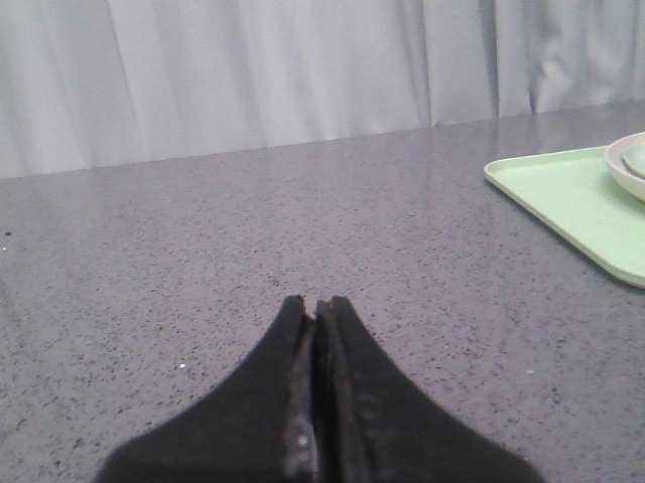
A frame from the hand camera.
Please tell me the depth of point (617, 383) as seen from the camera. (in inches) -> About 9.5 inches
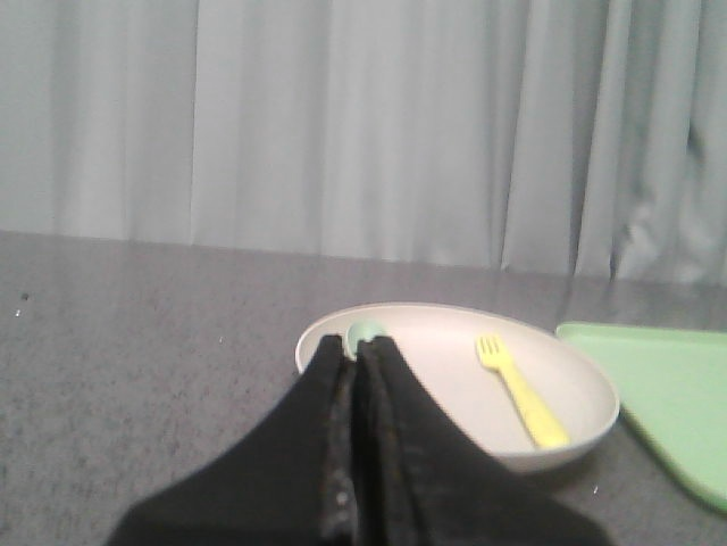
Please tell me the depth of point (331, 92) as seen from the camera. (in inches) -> About 29.1 inches
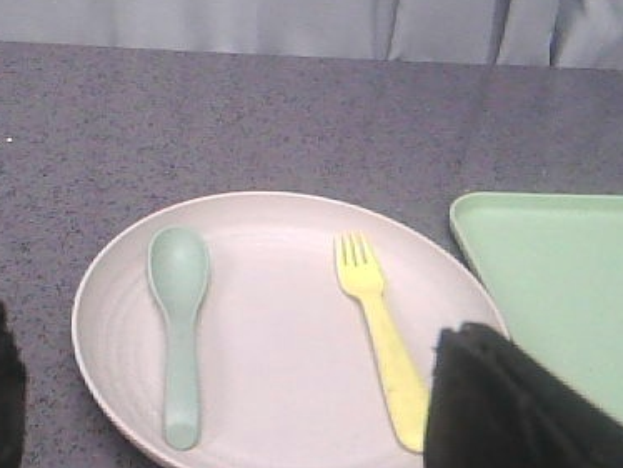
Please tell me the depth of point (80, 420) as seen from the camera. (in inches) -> About 15.5 inches
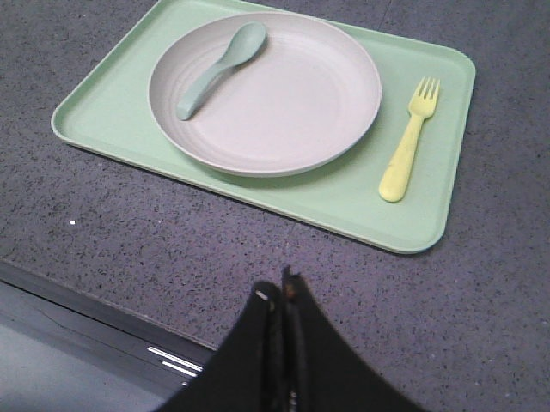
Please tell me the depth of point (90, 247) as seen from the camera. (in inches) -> About 13.7 inches
